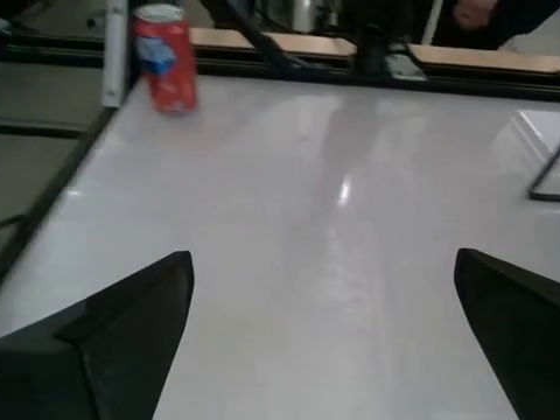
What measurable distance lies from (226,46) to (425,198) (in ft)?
1.419

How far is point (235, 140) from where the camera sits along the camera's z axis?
48.1 centimetres

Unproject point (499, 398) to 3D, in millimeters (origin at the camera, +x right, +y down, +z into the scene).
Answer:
(163, 139, 274)

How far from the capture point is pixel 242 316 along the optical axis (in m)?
0.313

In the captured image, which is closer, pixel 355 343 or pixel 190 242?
pixel 355 343

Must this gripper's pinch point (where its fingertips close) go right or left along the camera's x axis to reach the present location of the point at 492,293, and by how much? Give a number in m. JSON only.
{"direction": "right", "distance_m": 0.037}

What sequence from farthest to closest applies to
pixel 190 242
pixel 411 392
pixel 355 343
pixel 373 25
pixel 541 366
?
pixel 373 25 > pixel 190 242 > pixel 355 343 > pixel 411 392 > pixel 541 366

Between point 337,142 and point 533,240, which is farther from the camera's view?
point 337,142

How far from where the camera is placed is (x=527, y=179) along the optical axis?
17.87 inches

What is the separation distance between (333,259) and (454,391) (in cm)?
14.3

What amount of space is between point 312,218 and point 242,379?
0.570ft

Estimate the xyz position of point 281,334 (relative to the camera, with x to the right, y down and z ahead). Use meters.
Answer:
(0.002, 0.099, 0.304)

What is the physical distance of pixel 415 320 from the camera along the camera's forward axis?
1.038 feet

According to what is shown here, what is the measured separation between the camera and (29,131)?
53.2 cm

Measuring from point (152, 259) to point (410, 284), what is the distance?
0.774 feet

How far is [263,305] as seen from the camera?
321 mm

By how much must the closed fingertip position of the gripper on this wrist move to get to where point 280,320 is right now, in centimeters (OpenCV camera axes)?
(-1.3, 7.3, 20.3)

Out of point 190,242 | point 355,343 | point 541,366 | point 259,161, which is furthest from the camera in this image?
point 259,161

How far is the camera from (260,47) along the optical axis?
0.561 metres

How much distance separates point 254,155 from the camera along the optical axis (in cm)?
46.2

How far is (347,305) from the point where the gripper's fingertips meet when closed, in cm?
22.8

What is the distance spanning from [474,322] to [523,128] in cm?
54.8

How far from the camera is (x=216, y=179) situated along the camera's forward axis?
0.430 m

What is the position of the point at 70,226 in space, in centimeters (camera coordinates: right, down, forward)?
(-20.3, 1.6, 37.2)

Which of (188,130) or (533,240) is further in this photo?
(188,130)

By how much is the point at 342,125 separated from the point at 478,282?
44.4 cm

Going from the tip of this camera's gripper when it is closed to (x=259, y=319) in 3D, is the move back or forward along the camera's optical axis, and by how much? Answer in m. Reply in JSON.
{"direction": "forward", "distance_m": 0.203}
